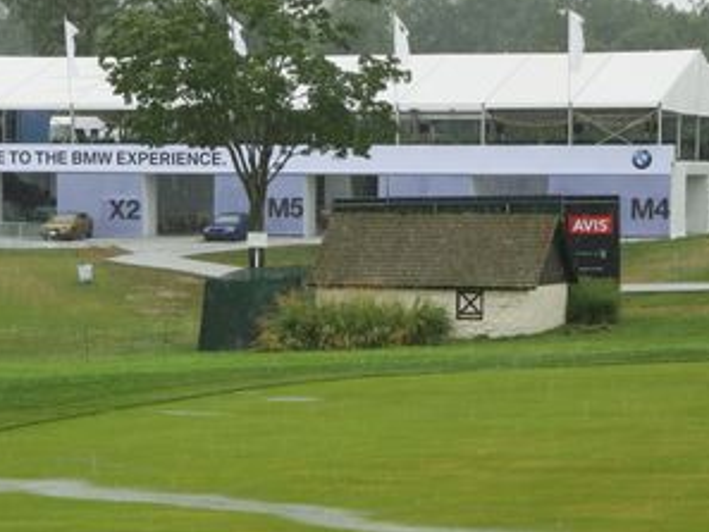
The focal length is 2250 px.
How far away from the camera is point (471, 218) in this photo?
60005mm

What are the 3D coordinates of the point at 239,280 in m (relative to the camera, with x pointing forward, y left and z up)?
(57.09, 2.90, -0.36)

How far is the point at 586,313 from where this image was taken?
59824mm

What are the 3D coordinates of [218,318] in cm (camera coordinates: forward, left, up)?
(5682, 343, -132)

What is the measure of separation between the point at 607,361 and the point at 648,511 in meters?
22.5

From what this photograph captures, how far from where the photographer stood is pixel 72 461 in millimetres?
30928

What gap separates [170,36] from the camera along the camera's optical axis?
79.0 metres

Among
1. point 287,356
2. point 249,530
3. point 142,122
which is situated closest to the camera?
point 249,530

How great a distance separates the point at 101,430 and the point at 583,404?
7.78 meters

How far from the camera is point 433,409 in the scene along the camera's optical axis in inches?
1445

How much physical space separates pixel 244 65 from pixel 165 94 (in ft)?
9.81

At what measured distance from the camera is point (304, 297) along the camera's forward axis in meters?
58.3

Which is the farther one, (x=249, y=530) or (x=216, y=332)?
(x=216, y=332)

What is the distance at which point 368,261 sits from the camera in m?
59.9

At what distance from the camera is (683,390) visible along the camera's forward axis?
38515 millimetres

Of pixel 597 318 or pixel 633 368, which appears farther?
pixel 597 318

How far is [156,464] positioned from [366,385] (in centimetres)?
1248

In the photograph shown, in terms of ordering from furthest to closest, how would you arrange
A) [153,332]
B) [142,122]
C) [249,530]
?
[142,122], [153,332], [249,530]

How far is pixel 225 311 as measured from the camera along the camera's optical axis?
56.8m

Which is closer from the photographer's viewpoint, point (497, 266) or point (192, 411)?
point (192, 411)

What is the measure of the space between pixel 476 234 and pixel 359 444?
2811 centimetres

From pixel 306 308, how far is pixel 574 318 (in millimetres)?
7760

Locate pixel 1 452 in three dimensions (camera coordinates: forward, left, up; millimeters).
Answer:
(32797, 5178, -2729)
